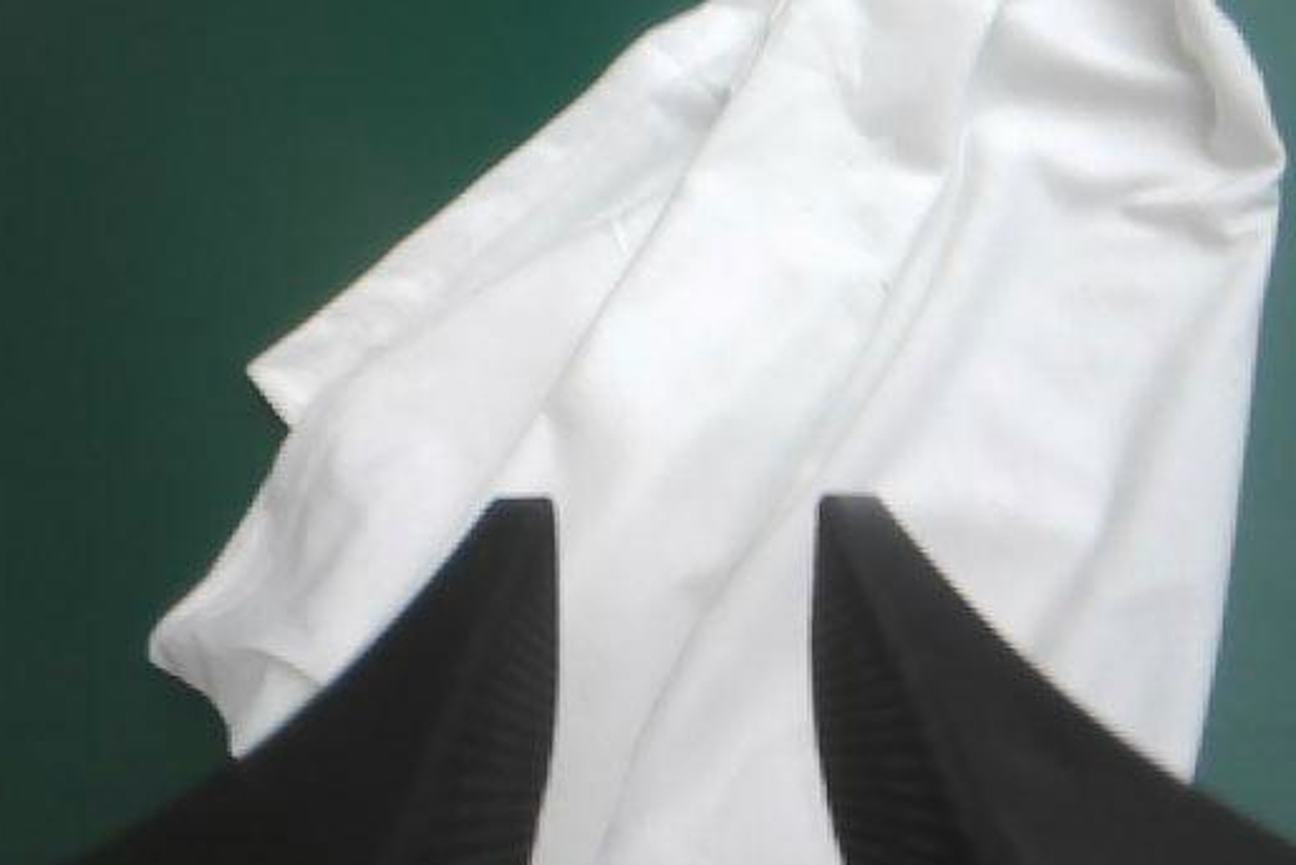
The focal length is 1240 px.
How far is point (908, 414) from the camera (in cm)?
33.6
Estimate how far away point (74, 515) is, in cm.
38.2
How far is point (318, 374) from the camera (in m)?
0.380
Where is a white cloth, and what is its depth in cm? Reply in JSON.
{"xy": [906, 228], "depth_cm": 35.6}
